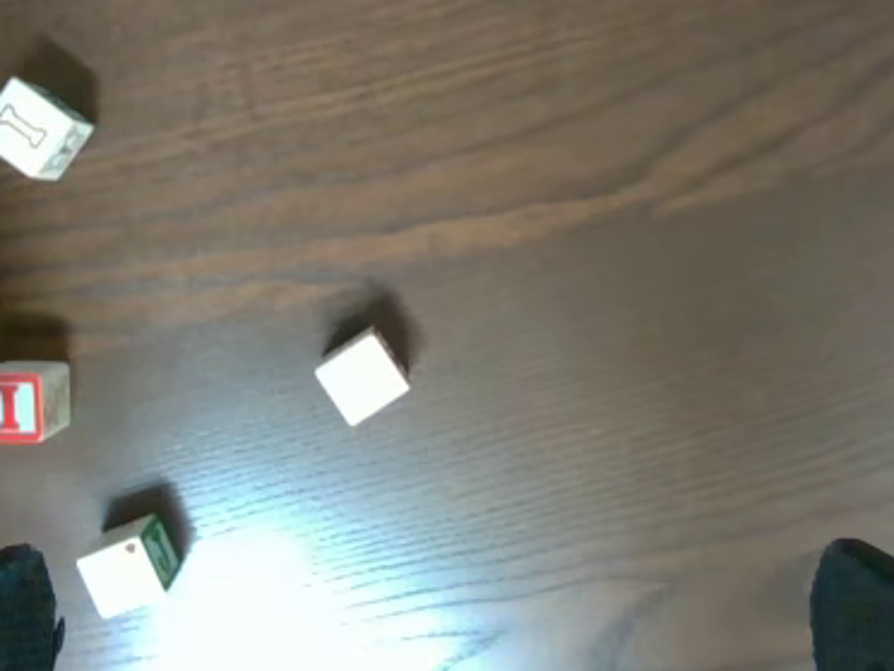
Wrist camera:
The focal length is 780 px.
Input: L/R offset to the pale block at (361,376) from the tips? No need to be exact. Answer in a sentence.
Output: The side-to-side move that centers the gripper on the pale block at (361,376) is 3 centimeters left.
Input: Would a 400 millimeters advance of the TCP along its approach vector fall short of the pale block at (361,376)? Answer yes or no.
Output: No
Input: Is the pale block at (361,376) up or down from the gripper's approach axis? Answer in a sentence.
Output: To aim directly at the pale block at (361,376), the end effector must shift, in its own frame, down.
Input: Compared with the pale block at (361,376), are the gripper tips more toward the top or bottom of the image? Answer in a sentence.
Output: The gripper tips are closer to the bottom edge than the pale block at (361,376).
